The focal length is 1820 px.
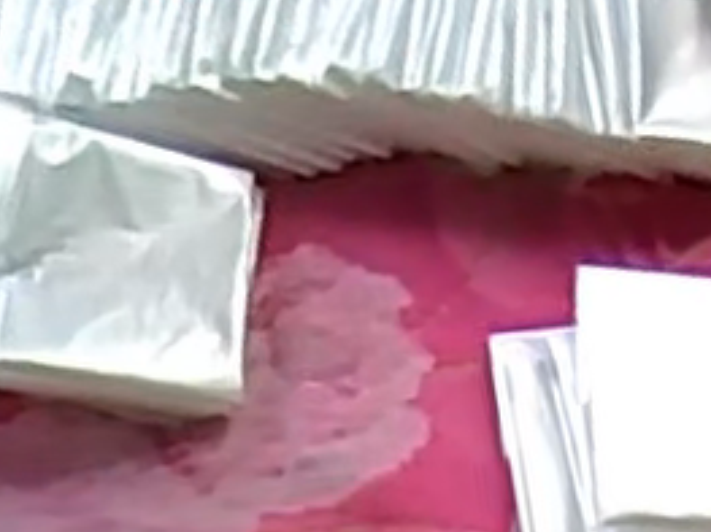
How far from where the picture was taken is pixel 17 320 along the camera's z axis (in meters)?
0.468

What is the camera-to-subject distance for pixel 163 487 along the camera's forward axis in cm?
46.1

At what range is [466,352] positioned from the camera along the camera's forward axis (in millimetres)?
480

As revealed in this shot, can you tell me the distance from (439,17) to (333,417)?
12.9 cm

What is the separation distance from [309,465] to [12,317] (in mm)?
83

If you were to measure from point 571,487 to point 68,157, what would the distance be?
16.6cm

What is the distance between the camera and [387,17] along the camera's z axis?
53.1cm

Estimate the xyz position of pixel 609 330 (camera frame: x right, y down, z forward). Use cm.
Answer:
(6.4, 1.7, 45.9)

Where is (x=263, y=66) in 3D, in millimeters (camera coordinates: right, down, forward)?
(-26, -57, 525)

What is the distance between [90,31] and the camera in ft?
1.770

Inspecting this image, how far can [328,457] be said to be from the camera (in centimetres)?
46.1

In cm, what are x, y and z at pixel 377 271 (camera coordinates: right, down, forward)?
(0.6, 0.1, 50.5)

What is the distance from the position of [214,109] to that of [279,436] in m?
0.104

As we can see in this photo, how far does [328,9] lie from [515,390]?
0.138 meters

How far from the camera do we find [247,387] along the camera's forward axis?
18.77 inches

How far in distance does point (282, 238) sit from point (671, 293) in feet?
0.380

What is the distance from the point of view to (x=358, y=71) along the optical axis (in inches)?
20.42

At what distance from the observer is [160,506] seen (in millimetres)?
457
